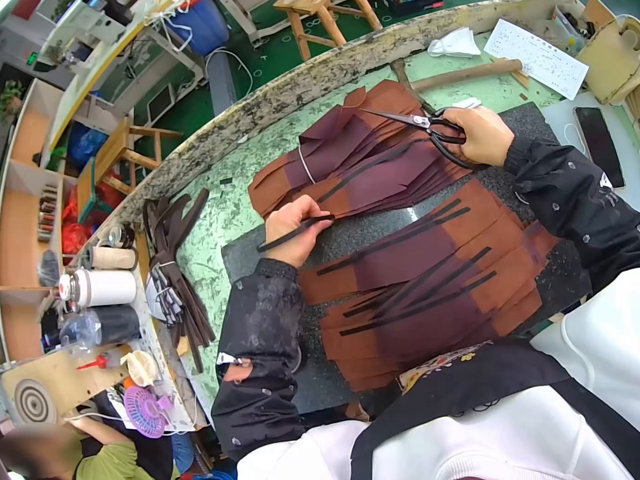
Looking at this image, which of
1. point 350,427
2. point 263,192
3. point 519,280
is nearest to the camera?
point 350,427

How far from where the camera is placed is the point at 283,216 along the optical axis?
36.8 centimetres

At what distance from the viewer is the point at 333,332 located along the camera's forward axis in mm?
419

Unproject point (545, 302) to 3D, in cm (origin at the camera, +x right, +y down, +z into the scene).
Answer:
(34.1, 9.6, 32.7)

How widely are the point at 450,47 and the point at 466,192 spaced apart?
29.7 centimetres

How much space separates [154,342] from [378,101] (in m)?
0.699

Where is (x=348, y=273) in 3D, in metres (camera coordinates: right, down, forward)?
(0.043, 0.051, 0.427)

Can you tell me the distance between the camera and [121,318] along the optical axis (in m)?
0.543

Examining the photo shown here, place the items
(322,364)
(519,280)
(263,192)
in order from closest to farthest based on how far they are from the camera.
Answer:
(519,280) < (322,364) < (263,192)

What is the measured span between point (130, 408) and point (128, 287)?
302 mm

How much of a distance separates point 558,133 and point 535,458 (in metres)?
0.482

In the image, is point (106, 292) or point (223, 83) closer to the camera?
point (106, 292)

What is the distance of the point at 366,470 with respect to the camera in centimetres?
19.1

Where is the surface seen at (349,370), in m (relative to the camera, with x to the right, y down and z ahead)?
(0.042, 0.202, 0.410)

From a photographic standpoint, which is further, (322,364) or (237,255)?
(237,255)

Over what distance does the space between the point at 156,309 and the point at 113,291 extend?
16.1cm

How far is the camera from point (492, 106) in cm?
40.0

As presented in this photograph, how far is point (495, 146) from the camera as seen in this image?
0.285 metres

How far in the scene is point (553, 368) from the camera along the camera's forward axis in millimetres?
173

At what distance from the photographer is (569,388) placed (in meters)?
0.142

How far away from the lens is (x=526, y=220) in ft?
1.137

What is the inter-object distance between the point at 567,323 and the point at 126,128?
1764 mm

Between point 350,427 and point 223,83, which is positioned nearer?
point 350,427
